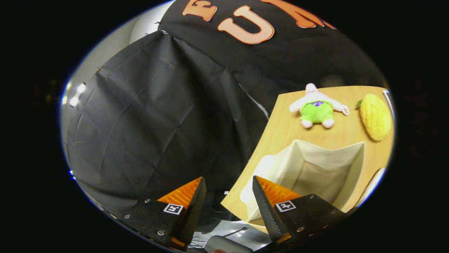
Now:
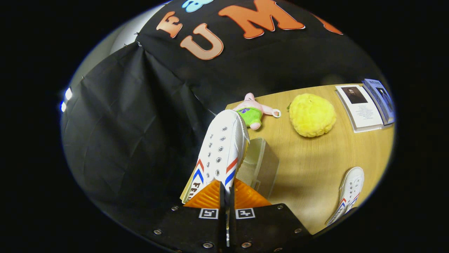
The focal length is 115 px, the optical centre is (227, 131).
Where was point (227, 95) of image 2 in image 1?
[276, 85]
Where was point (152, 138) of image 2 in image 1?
[190, 131]
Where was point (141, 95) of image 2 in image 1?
[175, 81]
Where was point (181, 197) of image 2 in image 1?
[223, 203]
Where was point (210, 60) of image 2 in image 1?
[257, 44]
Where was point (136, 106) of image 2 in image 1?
[170, 94]
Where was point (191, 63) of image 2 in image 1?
[233, 47]
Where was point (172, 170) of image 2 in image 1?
[209, 167]
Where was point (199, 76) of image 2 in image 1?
[244, 62]
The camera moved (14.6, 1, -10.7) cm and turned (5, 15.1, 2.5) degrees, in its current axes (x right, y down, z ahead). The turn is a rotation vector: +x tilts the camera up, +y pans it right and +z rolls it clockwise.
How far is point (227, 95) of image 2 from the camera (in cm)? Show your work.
In image 1: (276, 85)
Lens distortion: too large to triangulate
Depth by eye ≈ 96.7 cm
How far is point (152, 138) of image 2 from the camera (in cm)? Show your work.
In image 1: (190, 131)
Lens distortion: too large to triangulate
Depth by eye ≈ 78.5 cm
